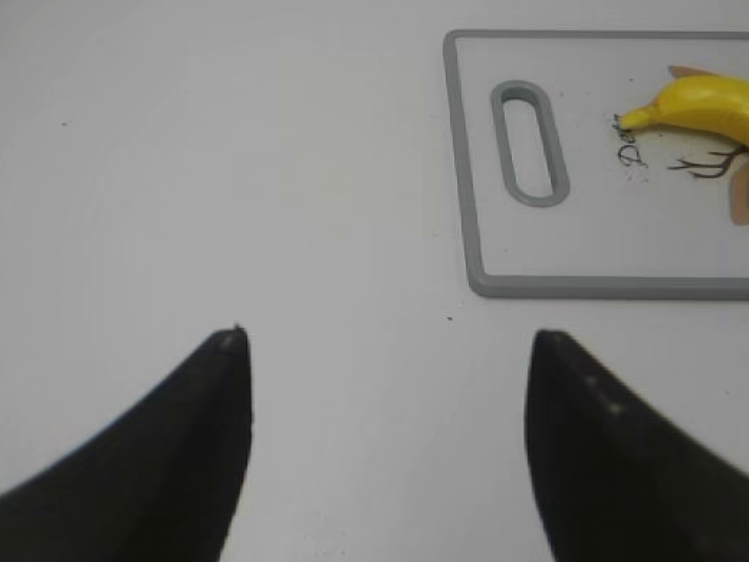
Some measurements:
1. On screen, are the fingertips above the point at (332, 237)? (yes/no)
No.
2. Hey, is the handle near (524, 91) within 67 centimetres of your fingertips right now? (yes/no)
Yes.
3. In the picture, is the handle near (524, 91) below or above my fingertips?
Above.
